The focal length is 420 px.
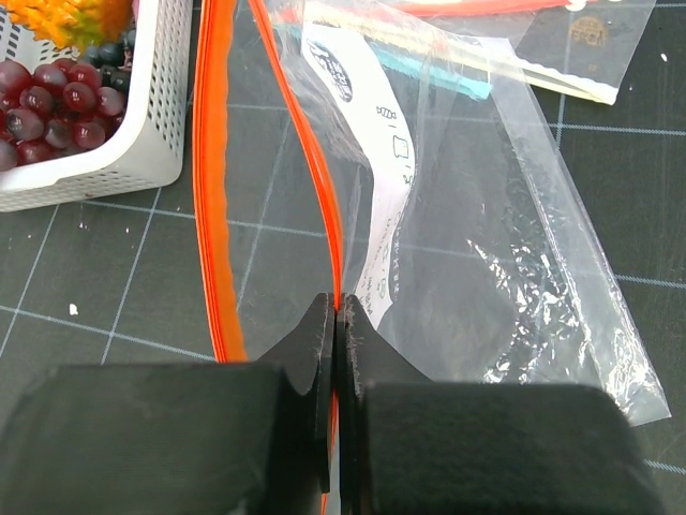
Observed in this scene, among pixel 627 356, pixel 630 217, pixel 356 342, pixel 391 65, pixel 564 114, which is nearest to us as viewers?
pixel 356 342

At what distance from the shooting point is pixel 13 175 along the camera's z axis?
0.263m

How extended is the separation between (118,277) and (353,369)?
1.082 feet

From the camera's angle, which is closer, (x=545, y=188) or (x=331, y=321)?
(x=331, y=321)

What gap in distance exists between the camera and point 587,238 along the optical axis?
28.0 cm

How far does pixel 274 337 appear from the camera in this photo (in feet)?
1.012

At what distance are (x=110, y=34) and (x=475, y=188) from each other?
35.4cm

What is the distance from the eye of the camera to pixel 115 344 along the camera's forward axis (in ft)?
1.098

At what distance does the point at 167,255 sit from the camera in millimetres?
346

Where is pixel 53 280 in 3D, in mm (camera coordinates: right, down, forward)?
(-256, 21, 365)

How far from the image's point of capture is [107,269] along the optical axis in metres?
0.356

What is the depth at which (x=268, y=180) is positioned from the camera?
34.5 cm

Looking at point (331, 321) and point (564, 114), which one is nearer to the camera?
point (331, 321)

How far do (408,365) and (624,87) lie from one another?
0.321 metres

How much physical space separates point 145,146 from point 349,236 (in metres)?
0.153

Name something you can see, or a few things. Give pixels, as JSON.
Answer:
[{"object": "clear zip-top bag", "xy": [504, 247]}, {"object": "zipper", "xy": [302, 141]}]

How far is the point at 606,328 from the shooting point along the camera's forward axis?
26.3 cm

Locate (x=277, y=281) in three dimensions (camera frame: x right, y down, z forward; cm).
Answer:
(-5.1, 1.9, 32.0)
